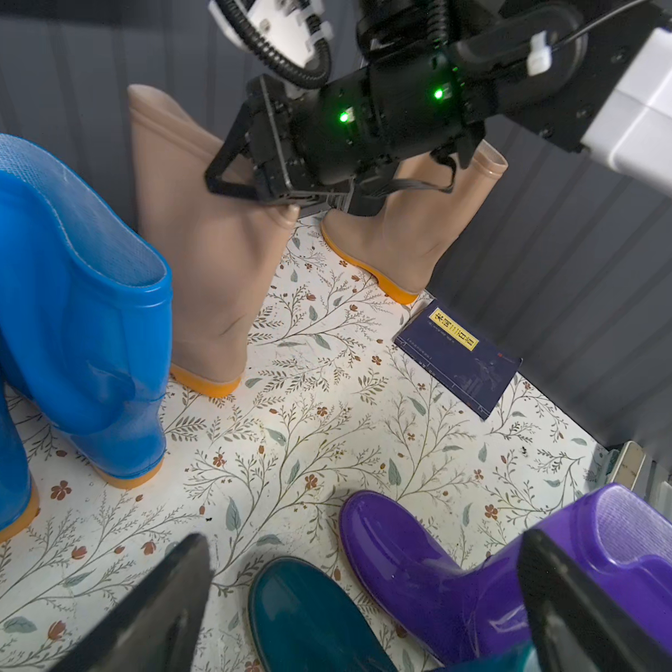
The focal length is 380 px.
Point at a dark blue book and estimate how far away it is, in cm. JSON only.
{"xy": [458, 357], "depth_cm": 62.6}
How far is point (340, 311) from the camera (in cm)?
62.8
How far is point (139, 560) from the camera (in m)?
0.345
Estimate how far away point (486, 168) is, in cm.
50.4
